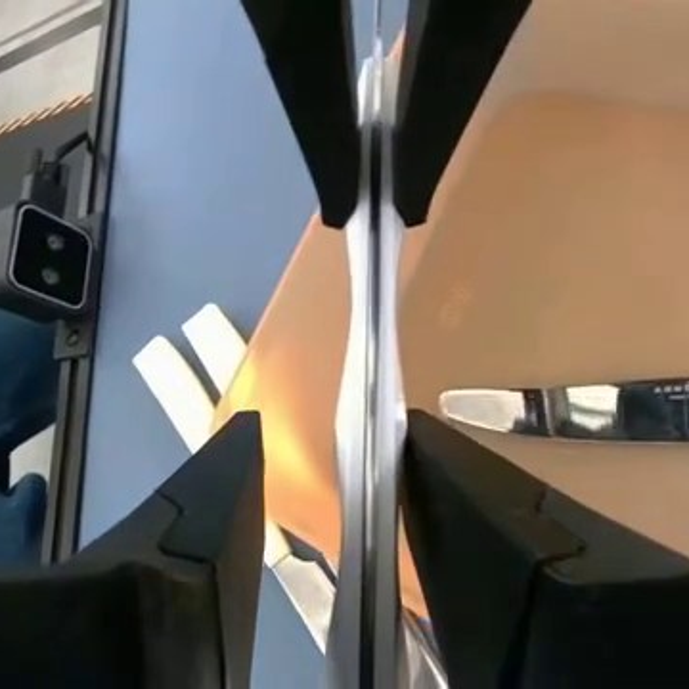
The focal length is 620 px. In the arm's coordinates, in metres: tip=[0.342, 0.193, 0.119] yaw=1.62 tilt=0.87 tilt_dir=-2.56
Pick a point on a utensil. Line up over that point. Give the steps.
Utensil: at (370, 345)
Spot straight below the gripper: (480, 506)
Offset right in the image ≈ 0.016 m (as if seen from straight overhead; perspective puts the point's pixel left of the landing spot)
Offset up in the image ≈ 0.010 m
Image right, in the arm's axes = (cos(yaw), sin(yaw)) = (cos(1.62), sin(1.62)) = (-0.049, 0.999)
Image up, in the arm's axes = (-sin(yaw), cos(yaw)) = (-0.999, -0.049)
Move = offset right × image right + offset up × image up = 0.016 × (-0.049, 0.999) + 0.010 × (-0.999, -0.049) = (-0.011, 0.015) m
New position = tip + move = (0.342, 0.193) + (-0.011, 0.015) = (0.331, 0.208) m
Distance to move = √((-0.011)² + 0.015²) = 0.019 m
Lined up before the move (within 0.02 m)? 0.019 < 0.02, so yes
